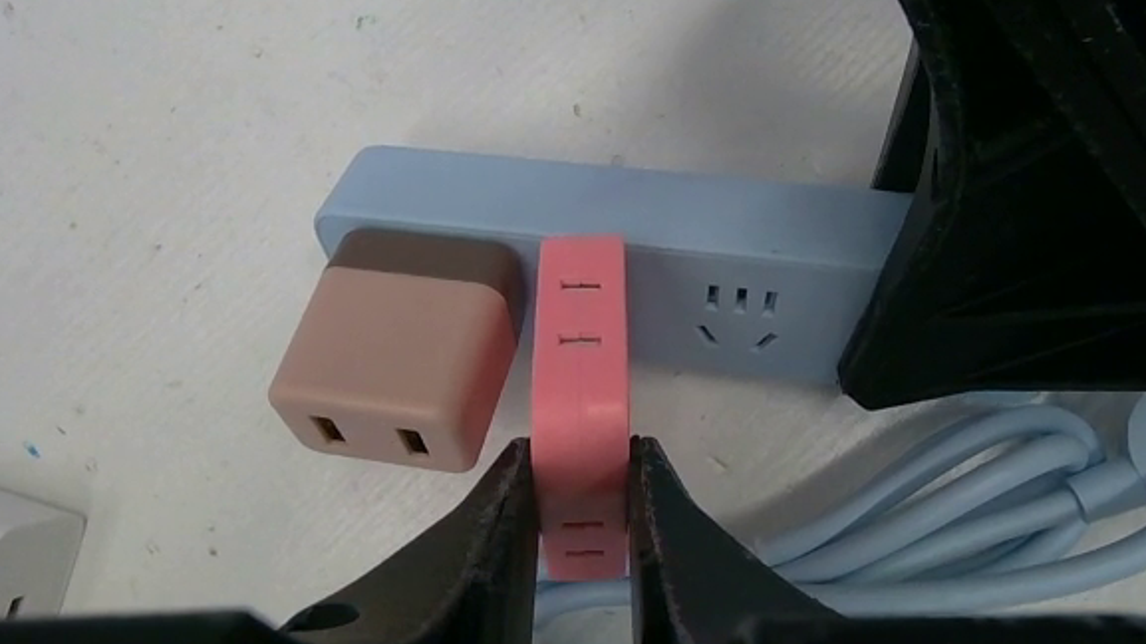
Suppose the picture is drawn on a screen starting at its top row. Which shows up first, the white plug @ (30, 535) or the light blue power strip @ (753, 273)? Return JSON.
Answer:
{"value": "the light blue power strip"}
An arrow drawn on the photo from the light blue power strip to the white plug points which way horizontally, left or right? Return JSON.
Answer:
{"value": "left"}
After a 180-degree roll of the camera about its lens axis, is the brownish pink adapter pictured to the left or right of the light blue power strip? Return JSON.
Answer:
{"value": "right"}
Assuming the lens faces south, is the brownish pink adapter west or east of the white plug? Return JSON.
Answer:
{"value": "west"}
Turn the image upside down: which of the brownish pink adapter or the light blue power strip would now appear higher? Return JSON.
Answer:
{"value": "the brownish pink adapter"}
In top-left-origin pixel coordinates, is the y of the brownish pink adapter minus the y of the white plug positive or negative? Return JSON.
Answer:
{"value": "negative"}
